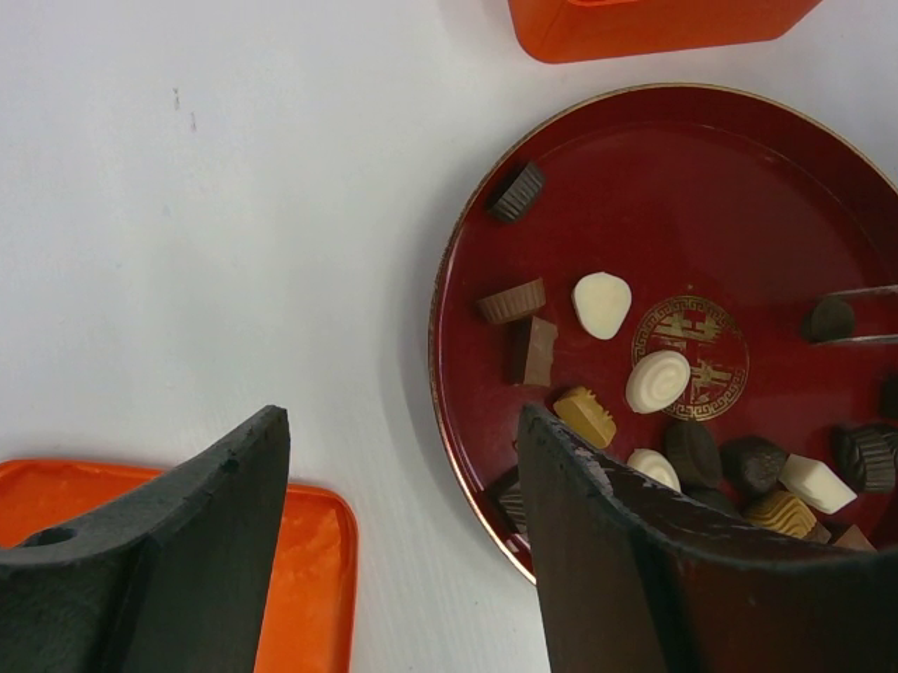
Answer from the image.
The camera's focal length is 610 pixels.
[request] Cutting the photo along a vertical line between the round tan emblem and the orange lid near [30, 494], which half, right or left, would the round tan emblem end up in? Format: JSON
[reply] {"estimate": "right"}
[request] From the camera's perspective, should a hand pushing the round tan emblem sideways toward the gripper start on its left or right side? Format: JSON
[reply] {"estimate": "right"}
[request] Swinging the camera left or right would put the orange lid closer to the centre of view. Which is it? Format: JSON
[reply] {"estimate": "left"}
